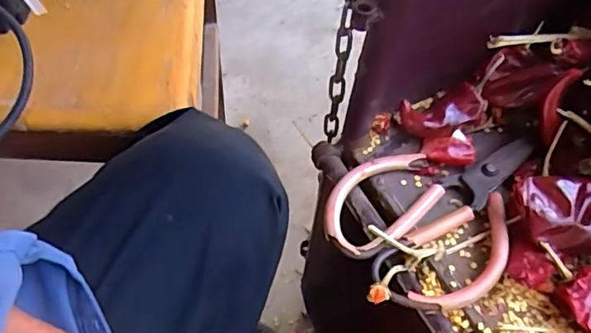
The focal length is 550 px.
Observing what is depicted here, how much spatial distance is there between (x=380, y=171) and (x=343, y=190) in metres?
0.03

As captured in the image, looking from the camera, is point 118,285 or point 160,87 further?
point 160,87

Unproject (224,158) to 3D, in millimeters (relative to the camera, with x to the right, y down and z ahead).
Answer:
(-41, -5, 317)

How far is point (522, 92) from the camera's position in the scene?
0.38 metres

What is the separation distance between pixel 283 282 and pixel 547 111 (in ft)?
1.56

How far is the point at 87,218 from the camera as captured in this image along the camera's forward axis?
0.30m

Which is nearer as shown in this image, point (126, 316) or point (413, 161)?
point (126, 316)

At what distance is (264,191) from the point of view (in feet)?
1.02

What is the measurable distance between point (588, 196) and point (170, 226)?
244 millimetres

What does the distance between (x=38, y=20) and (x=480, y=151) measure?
1.099ft

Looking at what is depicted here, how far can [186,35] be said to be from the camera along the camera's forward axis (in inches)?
16.82

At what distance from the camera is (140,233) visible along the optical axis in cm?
29.2

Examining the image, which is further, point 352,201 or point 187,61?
point 187,61

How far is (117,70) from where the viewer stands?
397mm

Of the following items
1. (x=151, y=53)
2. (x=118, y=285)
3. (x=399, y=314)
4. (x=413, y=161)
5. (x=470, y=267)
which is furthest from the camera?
(x=399, y=314)

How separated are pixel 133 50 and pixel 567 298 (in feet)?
1.08

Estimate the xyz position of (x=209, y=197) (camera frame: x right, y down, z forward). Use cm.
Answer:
(-4.7, 1.7, 29.9)

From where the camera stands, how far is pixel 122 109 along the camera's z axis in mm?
382

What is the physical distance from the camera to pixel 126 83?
0.39 meters

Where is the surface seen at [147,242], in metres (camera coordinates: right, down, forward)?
(-0.079, 0.041, 0.293)

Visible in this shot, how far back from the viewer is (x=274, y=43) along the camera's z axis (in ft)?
3.50

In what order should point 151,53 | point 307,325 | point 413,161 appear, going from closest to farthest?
point 413,161, point 151,53, point 307,325

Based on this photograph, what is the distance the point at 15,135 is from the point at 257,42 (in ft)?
2.41
